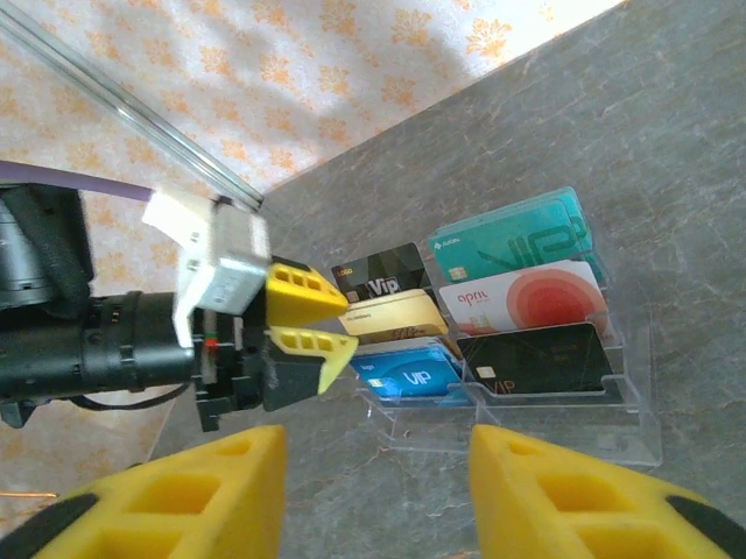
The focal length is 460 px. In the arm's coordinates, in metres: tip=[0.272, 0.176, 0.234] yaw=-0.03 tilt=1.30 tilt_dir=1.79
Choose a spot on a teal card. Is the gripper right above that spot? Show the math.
Teal card: at (507, 239)
Where the gripper would land: below the picture
Gap right in the picture: about 0.000 m
Gap up in the picture: about 0.155 m
Picture right, in the arm's axes = (cos(yaw), sin(yaw)) = (cos(-0.03), sin(-0.03)) = (1.000, -0.030)
Picture up, in the arm's axes = (-sin(yaw), cos(yaw)) = (0.030, 1.000)
Move = gap right * picture right + gap up * picture up = 0.000 * (1.000, -0.030) + 0.155 * (0.030, 1.000) = (0.005, 0.155) m
Target = tip + move = (0.272, 0.176) + (0.005, 0.155) = (0.277, 0.331) m
Length of the move = sqrt(0.005^2 + 0.155^2) = 0.155 m
Lined up (within 0.02 m)? 0.155 >= 0.02, so no
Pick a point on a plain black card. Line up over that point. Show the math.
Plain black card: at (536, 359)
Where the gripper would land: below the picture
Gap right in the picture: about -0.020 m
Gap up in the picture: about 0.108 m
Picture right, in the arm's axes = (cos(yaw), sin(yaw)) = (cos(-0.03), sin(-0.03)) = (1.000, -0.030)
Picture up, in the arm's axes = (-sin(yaw), cos(yaw)) = (0.030, 1.000)
Move = gap right * picture right + gap up * picture up = -0.020 * (1.000, -0.030) + 0.108 * (0.030, 1.000) = (-0.017, 0.109) m
Target = tip + move = (0.272, 0.176) + (-0.017, 0.109) = (0.255, 0.285) m
Length of the move = sqrt((-0.017)^2 + 0.109^2) = 0.110 m
Lined up to begin with (within 0.02 m)? 0.110 >= 0.02, so no
